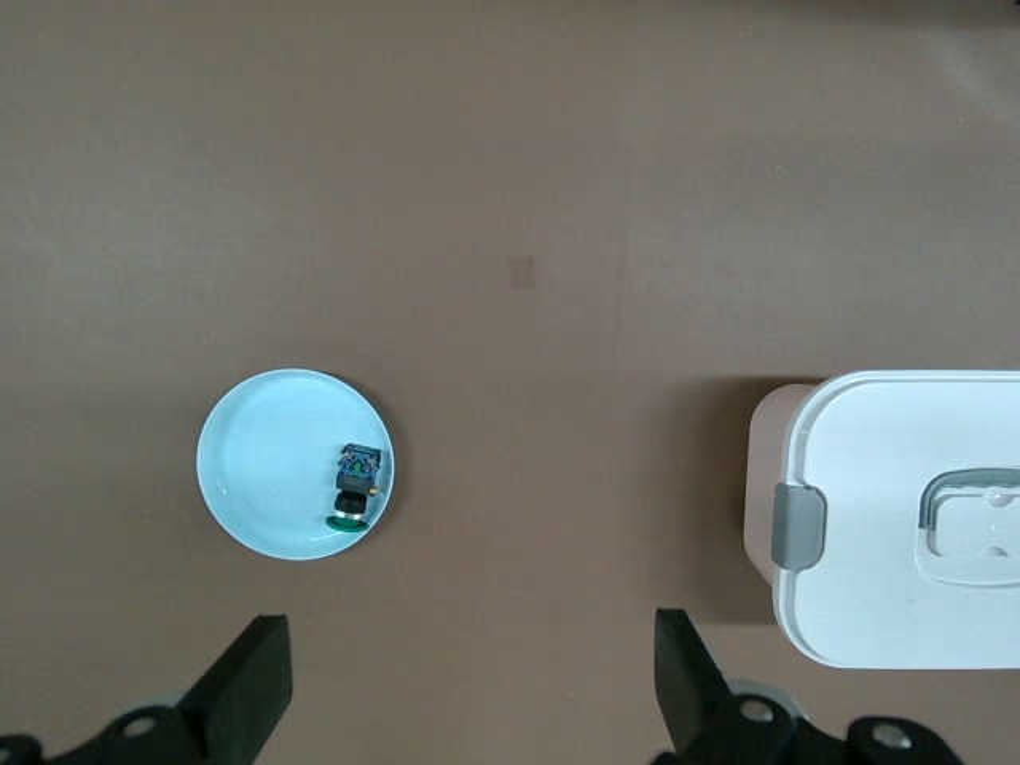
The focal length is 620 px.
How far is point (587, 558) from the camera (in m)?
0.619
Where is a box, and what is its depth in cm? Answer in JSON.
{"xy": [909, 520], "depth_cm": 46.4}
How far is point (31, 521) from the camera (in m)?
0.596
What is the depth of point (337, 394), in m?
0.589
